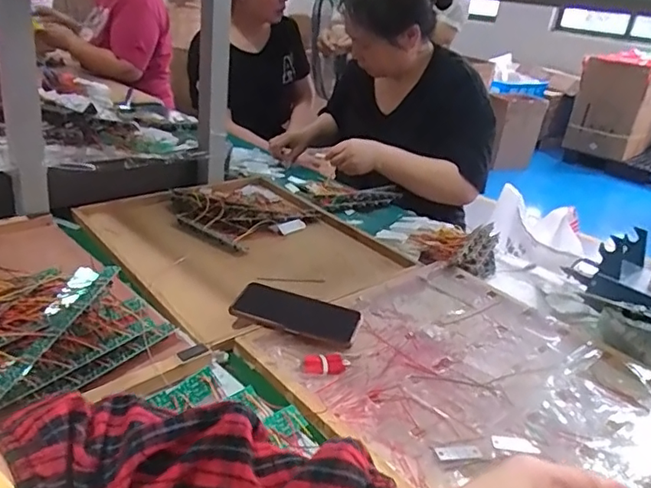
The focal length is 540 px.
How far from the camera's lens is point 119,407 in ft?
1.02

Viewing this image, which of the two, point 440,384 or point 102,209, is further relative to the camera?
point 102,209

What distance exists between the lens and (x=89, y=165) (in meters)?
0.92

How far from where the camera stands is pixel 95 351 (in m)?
0.56

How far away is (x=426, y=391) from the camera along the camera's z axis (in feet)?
2.01

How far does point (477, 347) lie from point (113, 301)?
1.469 ft

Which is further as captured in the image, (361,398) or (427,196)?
(427,196)

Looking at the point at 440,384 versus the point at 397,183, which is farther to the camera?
the point at 397,183

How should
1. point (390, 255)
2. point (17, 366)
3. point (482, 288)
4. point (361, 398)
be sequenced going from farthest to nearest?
point (390, 255) > point (482, 288) > point (361, 398) > point (17, 366)

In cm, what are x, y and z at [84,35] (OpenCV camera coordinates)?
(-79.3, -68.7, 179.3)

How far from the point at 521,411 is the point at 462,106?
726mm

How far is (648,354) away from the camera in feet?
2.32

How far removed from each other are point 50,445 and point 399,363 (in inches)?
17.58

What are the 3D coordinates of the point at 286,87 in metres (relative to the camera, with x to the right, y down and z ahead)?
(-0.119, -0.482, 1.677)

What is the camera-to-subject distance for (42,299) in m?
0.58

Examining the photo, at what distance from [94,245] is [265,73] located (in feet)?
3.10

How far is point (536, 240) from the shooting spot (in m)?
1.54

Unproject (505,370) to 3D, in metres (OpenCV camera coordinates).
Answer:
(0.217, 0.153, 0.657)

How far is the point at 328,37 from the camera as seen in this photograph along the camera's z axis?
1579 millimetres

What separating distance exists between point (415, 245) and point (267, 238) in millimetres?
254

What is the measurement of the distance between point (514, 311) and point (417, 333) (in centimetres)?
15.5

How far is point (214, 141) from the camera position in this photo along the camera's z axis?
3.445ft

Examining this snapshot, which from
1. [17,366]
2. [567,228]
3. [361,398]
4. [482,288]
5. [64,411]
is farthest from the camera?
[567,228]
